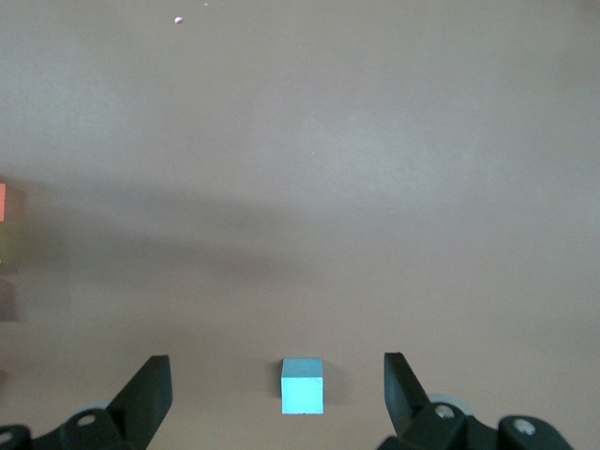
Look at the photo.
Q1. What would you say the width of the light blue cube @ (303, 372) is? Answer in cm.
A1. 6.0cm

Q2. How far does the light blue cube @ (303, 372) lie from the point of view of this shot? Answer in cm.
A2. 54.4cm

